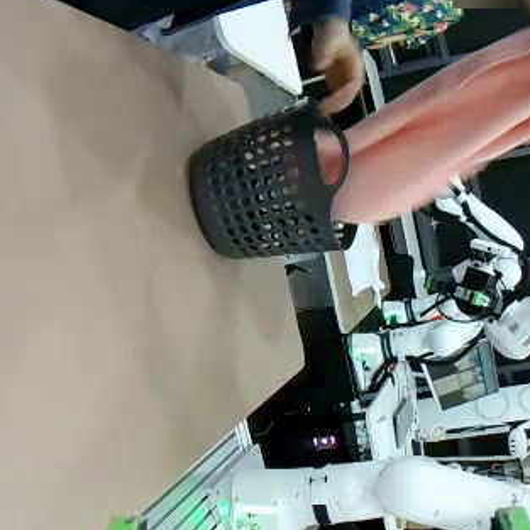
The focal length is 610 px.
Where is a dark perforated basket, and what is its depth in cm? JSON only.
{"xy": [263, 198], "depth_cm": 82.7}
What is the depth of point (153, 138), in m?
0.78
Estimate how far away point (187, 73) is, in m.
0.91
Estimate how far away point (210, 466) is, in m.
1.10
